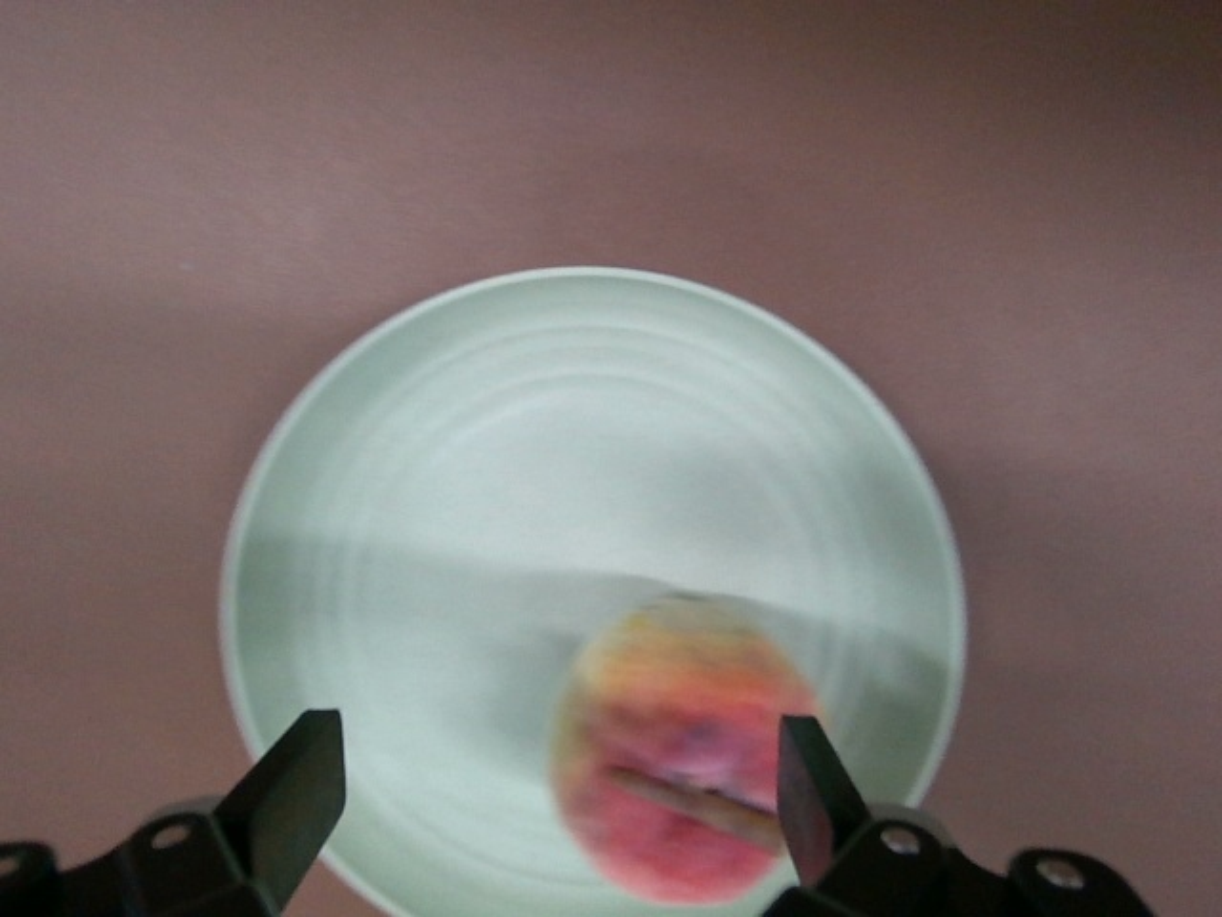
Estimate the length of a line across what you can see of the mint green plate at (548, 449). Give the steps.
Real span ≈ 23.0 cm
Edges: (244, 736), (909, 447)
Apparent span = √((909 − 244)² + (736 − 447)²) = 725 px
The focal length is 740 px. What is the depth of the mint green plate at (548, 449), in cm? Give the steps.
Distance = focal length × real span / apparent span = 740 × 23.0 / 725 = 23.5 cm
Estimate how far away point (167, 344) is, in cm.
24.9
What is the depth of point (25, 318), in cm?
25.0
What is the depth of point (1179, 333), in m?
0.227
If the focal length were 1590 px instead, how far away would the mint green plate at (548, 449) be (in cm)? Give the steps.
Distance = focal length × real span / apparent span = 1590 × 23.0 / 725 = 50.4 cm
